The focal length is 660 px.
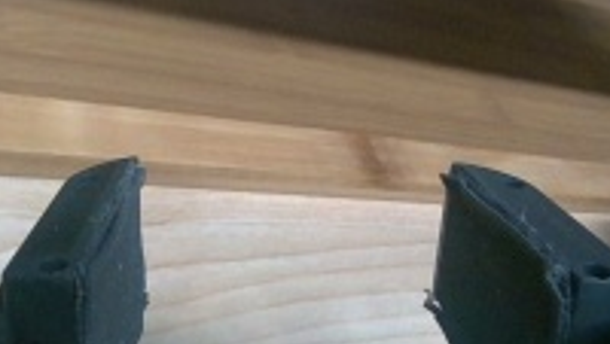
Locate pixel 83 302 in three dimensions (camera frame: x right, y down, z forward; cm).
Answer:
(-2.5, 1.5, 7.1)

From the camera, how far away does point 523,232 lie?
3.39 inches

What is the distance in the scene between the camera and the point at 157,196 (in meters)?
0.182

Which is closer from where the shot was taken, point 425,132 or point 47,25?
point 47,25

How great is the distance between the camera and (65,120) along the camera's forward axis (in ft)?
0.559

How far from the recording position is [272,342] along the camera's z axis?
0.547 feet

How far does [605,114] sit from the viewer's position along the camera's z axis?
345mm

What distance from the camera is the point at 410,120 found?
258 millimetres

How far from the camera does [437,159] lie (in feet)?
0.782

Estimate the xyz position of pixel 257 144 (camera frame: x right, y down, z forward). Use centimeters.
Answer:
(-1.5, -0.8, 19.9)

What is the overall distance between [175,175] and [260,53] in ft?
0.257

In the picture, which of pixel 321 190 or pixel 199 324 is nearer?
pixel 199 324

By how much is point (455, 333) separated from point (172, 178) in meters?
0.104

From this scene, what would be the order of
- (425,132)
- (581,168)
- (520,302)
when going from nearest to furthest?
(520,302), (425,132), (581,168)

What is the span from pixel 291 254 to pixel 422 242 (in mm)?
52

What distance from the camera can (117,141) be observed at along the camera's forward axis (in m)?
0.175

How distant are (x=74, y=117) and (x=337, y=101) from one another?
0.338 ft

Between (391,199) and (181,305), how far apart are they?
0.091 metres

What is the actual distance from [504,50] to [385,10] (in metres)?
0.069

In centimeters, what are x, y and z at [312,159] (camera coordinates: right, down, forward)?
(0.2, -0.4, 20.7)

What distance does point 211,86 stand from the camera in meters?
0.217

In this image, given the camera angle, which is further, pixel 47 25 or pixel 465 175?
pixel 47 25

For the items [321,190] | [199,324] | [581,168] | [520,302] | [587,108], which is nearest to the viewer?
[520,302]
